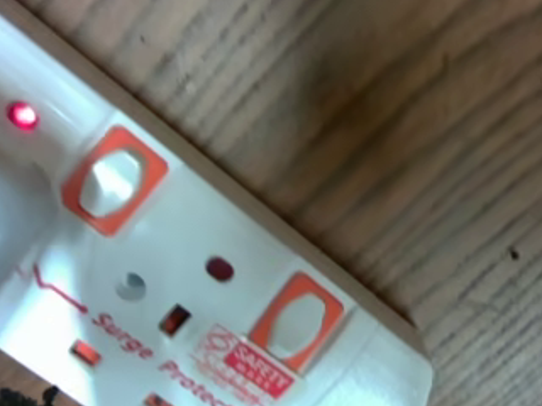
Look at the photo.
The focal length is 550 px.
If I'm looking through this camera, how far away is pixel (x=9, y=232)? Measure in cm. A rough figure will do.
10 cm
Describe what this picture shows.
A slightly blurry close-up shows part of a white power strip with orange-framed switches and red printing, lying on a wood-grain surface.
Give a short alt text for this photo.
White surge-protected power strip on wood
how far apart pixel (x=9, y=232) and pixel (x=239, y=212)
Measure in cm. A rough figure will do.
5 cm
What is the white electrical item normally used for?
It is used to plug in several electrical devices while helping guard them against power surges.
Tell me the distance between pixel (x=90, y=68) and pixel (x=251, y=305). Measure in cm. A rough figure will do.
7 cm
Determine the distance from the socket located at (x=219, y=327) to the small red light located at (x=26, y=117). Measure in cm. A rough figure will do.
6 cm
